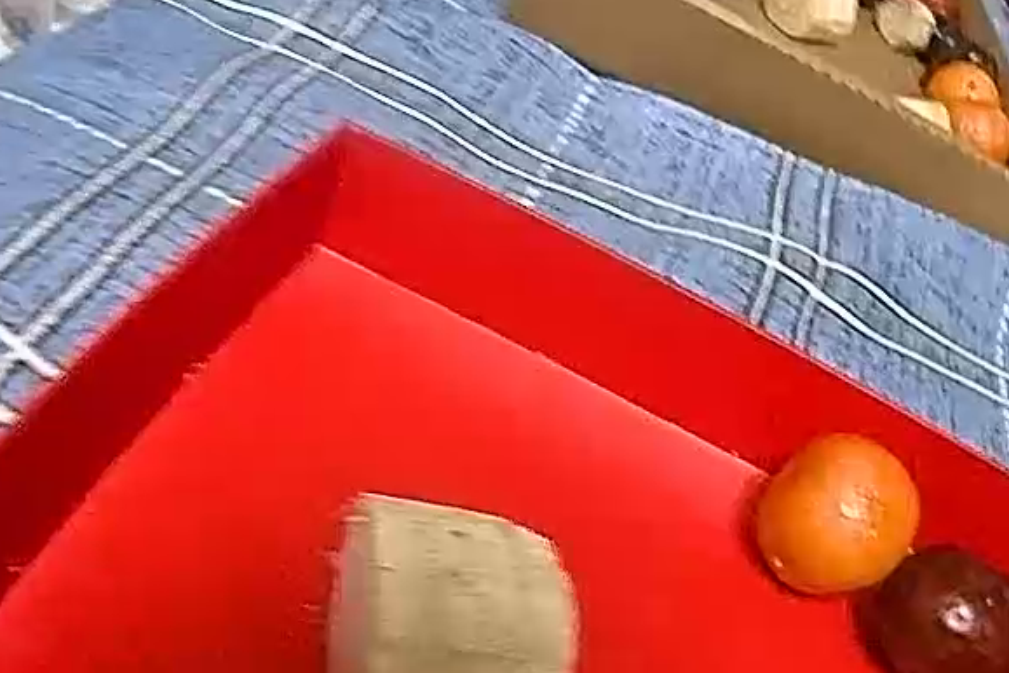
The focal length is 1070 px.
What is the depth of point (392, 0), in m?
0.305
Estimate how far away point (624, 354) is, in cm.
22.8
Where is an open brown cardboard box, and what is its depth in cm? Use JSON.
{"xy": [670, 35], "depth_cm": 32.0}
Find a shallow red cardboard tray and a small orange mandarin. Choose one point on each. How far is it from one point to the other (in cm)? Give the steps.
Shallow red cardboard tray: at (199, 262), depth ≈ 17.1 cm
Small orange mandarin: at (835, 511), depth ≈ 20.0 cm
Difference in the image plane ≈ 12.1 cm
Depth difference = 20.0 - 17.1 = 2.9 cm
Straight-line distance = √(difference in the image plane² + depth difference²) = √(12.1² + 2.9²) = 12.4 cm
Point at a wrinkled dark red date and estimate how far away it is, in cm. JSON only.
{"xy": [969, 625], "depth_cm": 19.7}
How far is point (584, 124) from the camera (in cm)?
30.9
